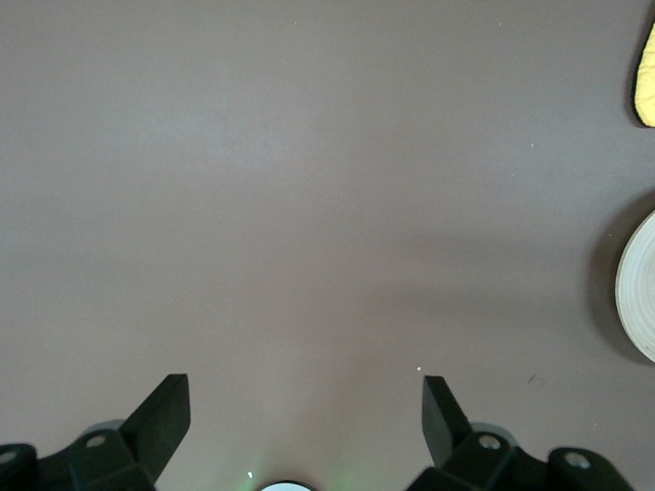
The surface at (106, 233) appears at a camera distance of 64.6 centimetres.
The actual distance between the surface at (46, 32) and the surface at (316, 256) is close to 53.1 centimetres.
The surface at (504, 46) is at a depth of 57.0 centimetres.
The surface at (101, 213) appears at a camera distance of 64.0 centimetres.
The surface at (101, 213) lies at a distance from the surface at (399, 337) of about 52.7 centimetres.
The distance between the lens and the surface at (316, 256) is 63.6 centimetres.
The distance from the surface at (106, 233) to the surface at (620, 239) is 81.8 centimetres.
